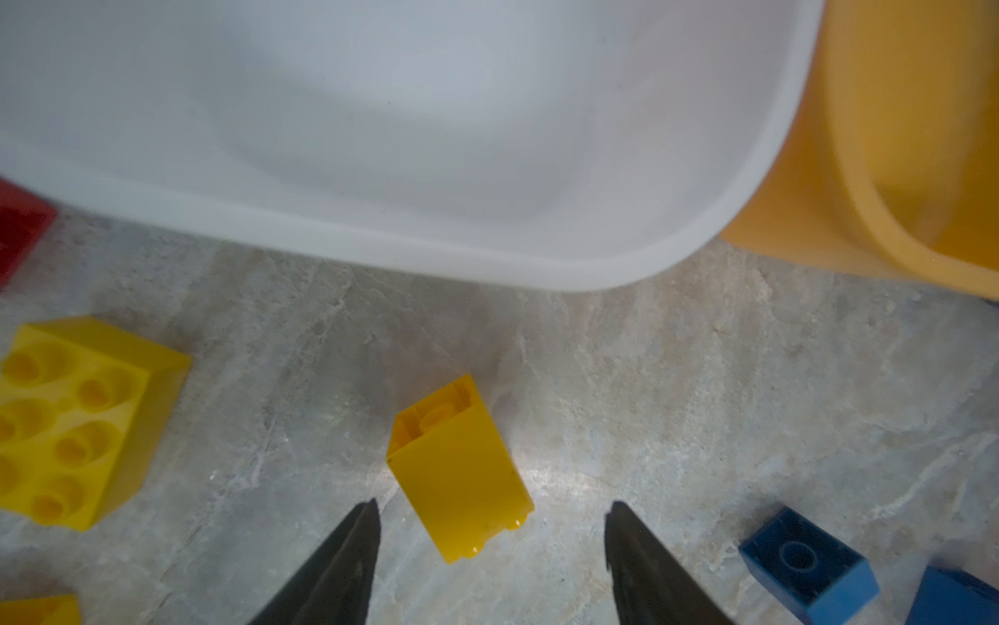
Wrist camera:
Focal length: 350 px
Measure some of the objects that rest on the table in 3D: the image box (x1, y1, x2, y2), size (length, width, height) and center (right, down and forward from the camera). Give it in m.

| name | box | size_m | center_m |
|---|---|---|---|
| yellow toy brick | [387, 375, 534, 564] | [0.042, 0.032, 0.030] | [-0.014, 0.047, 0.120] |

